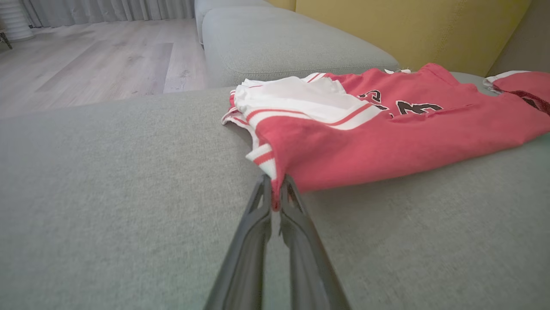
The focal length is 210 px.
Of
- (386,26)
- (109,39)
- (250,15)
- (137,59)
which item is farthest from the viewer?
(109,39)

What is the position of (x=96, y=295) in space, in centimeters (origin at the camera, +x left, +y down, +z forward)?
(10.0, 7.3, 11.1)

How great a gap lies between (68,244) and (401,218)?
0.231 m

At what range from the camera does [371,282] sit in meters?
0.124

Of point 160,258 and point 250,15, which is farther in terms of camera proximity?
point 250,15

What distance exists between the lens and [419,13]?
0.584 meters

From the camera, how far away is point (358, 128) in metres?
0.186

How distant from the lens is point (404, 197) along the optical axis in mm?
168

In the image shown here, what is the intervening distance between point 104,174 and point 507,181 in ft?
1.203

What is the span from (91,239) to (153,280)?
55mm

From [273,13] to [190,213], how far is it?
3.665ft

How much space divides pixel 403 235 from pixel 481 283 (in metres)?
0.054

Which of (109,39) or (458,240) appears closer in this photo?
(458,240)

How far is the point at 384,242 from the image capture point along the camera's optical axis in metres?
0.142

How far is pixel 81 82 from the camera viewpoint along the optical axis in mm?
1207

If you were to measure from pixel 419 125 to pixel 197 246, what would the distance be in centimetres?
23.5

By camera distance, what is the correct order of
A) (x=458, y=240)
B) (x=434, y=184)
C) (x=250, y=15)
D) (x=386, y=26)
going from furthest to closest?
(x=250, y=15), (x=386, y=26), (x=434, y=184), (x=458, y=240)

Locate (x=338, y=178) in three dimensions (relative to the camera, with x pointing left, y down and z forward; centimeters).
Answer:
(-4.3, 0.9, 14.2)

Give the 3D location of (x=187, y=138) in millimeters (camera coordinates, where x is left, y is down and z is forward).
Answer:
(89, -26, 211)

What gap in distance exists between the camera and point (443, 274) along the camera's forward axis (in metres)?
0.129

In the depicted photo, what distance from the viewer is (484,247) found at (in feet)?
0.469

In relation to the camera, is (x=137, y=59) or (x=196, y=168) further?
(x=137, y=59)

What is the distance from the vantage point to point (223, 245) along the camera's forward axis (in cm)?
13.5
